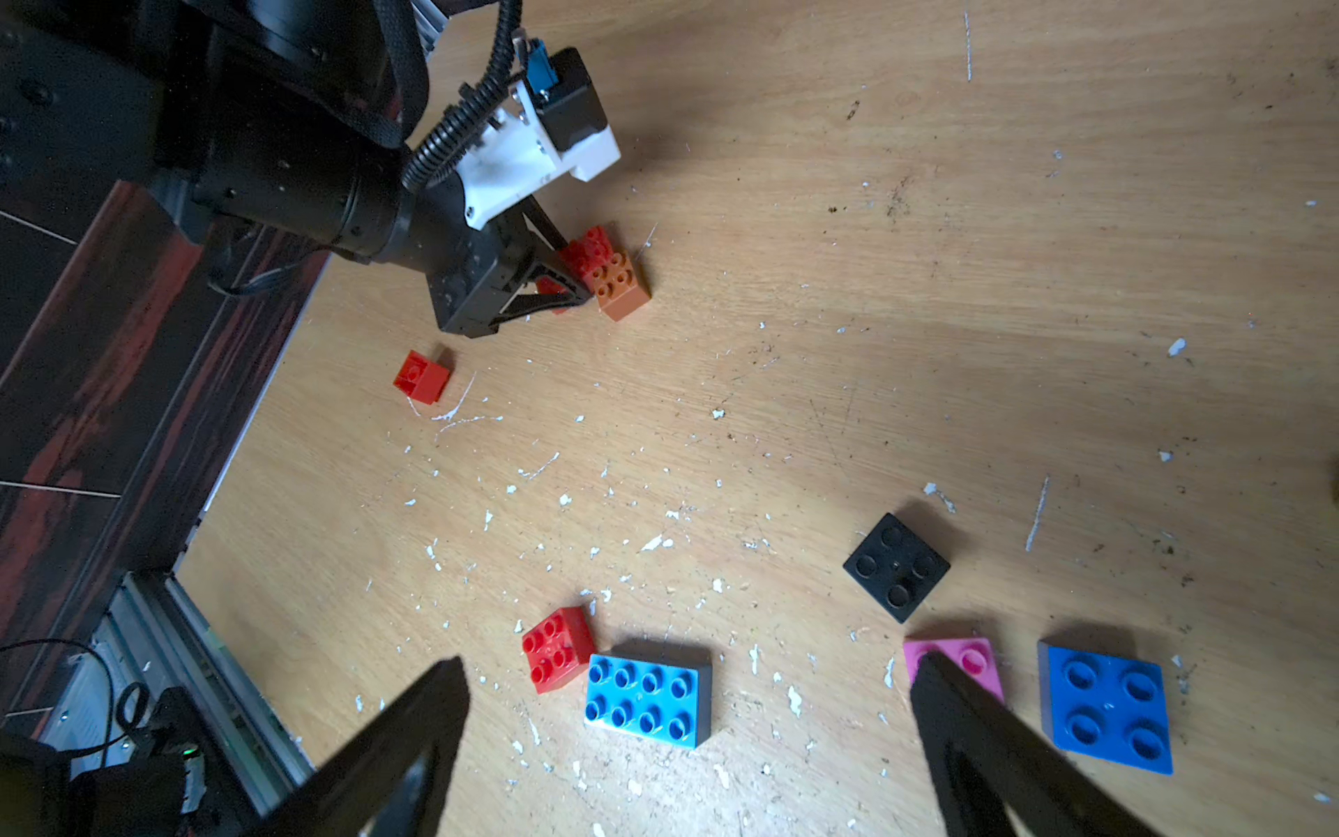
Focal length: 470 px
A grasp on the red square requires a jaw opening of about 3.9 cm.
The red square has a depth from the camera of 26.3 cm.
The estimated depth of the light blue long brick from the camera is 23.2 cm.
